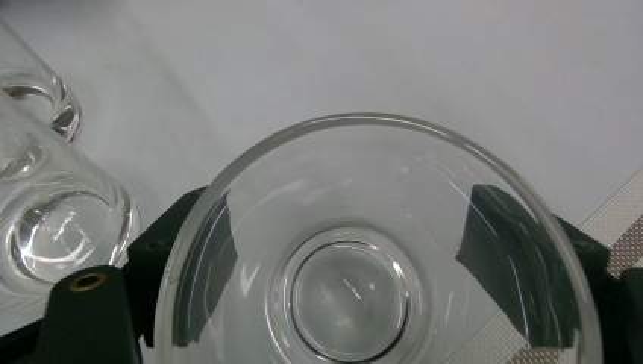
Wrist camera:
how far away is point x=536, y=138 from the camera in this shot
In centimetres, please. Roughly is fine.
about 18 centimetres
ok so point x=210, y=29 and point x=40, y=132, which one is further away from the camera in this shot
point x=210, y=29
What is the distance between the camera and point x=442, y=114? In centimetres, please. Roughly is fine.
about 18 centimetres
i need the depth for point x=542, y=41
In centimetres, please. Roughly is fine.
about 20 centimetres
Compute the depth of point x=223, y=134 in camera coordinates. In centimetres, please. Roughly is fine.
about 18 centimetres
